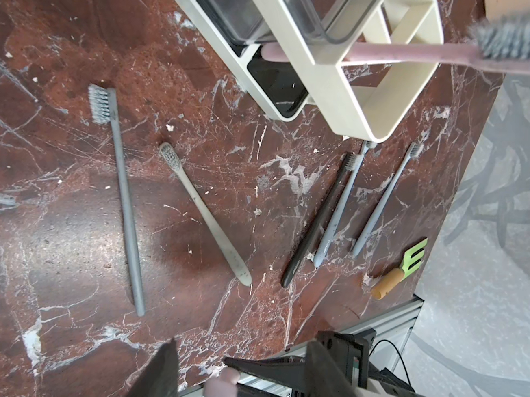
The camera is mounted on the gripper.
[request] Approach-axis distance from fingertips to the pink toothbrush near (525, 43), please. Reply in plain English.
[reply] 27 mm along the approach axis.
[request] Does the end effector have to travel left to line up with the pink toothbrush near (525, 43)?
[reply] no
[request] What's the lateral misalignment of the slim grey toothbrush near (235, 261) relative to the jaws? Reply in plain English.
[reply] Probably 5 mm to the left.
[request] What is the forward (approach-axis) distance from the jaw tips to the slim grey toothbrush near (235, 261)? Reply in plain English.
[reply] 175 mm or so.
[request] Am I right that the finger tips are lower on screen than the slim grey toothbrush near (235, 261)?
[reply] Yes.
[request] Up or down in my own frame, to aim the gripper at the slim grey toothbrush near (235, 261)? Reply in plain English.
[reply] Move down.
